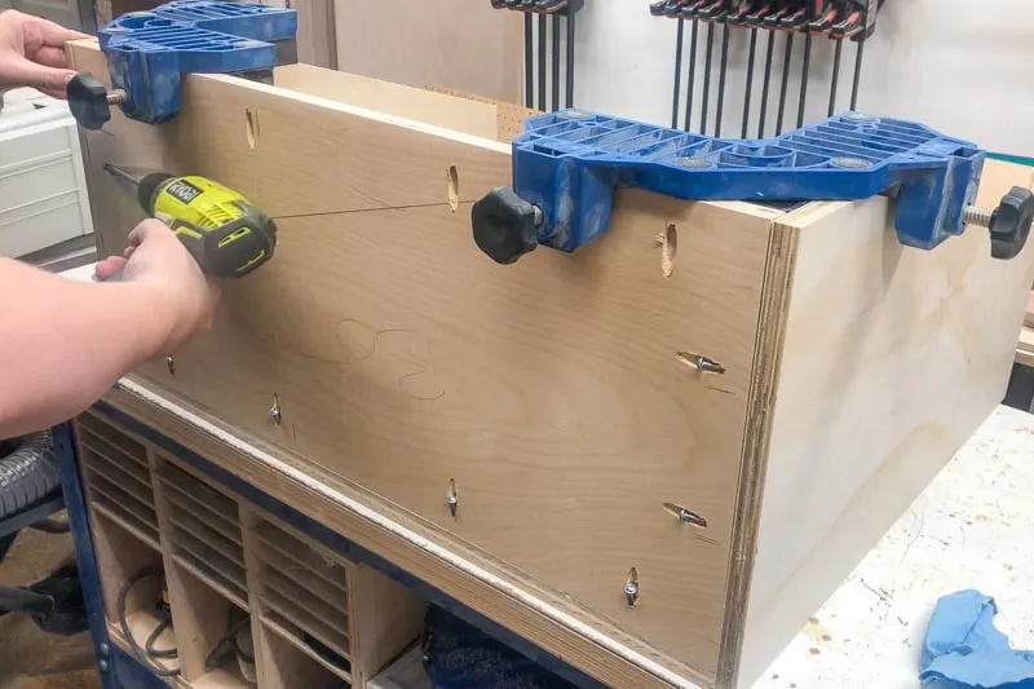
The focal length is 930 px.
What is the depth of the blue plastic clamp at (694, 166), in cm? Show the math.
Edge pixels: (512, 178), (979, 178)
Physical size ≈ 29.0 cm
Apparent size = 979 − 512 = 467 px
Depth = focal length × physical size ÷ apparent size = 930 × 29.0 ÷ 467 = 57.8 cm
